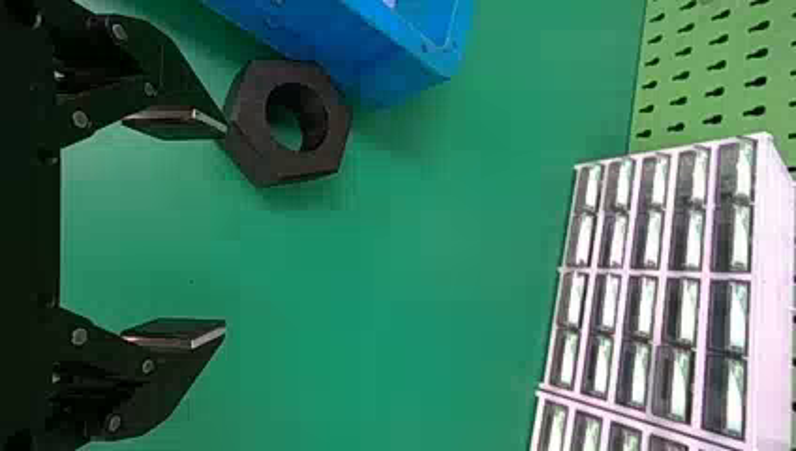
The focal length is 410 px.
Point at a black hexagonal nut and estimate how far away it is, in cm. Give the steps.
Pixel: (291, 85)
Opposite edges: (281, 183), (293, 63)
Apparent size = sqrt((293 - 281)**2 + (183 - 63)**2) = 121 px
Actual size ~ 8.7 cm
Depth = focal length * actual size / apparent size = 410 * 8.7 / 121 = 29.5 cm
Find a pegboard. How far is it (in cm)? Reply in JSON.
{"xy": [718, 61], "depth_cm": 65.3}
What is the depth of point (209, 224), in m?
0.300
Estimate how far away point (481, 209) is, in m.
0.486
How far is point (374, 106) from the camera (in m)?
0.371
